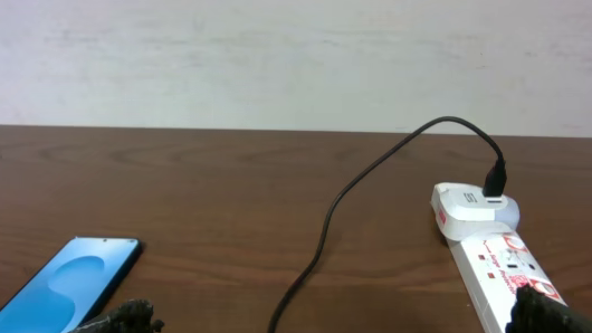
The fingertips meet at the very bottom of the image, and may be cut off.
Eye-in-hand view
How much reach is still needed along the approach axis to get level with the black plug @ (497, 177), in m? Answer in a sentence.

The forward offset of the black plug @ (497, 177) from the gripper's fingertips along the gripper's axis is 0.24 metres.

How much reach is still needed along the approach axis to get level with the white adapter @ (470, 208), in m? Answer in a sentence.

The forward offset of the white adapter @ (470, 208) from the gripper's fingertips along the gripper's axis is 0.22 metres.

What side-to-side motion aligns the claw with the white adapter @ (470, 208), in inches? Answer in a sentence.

Relative to the jaws, the side-to-side position of the white adapter @ (470, 208) is 5 inches right.

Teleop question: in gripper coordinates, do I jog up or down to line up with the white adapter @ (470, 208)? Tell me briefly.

Move down.

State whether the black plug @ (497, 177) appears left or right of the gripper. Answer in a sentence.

Compared with the jaws, the black plug @ (497, 177) is off to the right.

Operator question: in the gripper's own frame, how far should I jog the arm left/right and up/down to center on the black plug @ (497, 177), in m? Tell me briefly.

Move the gripper 0.16 metres right and 0.05 metres down.

